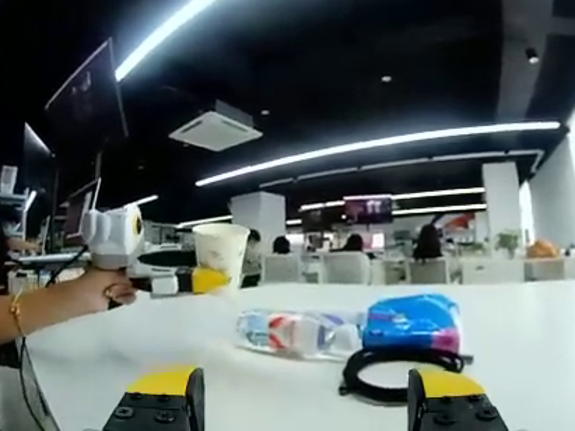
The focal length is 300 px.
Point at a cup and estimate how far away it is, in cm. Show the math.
Position in the image: (221, 242)
Edges: (195, 250), (242, 258)
Apparent size = sqrt((242 - 195)**2 + (258 - 250)**2) = 48 px
Physical size ~ 6.2 cm
Depth = focal length * physical size / apparent size = 300 * 6.2 / 48 = 38.8 cm
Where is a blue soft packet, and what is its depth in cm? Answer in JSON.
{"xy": [423, 319], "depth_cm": 37.2}
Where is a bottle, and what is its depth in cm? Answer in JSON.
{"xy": [287, 333], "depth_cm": 37.7}
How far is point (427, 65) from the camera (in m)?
2.67
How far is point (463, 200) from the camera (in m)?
4.96
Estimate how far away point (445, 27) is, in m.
2.05
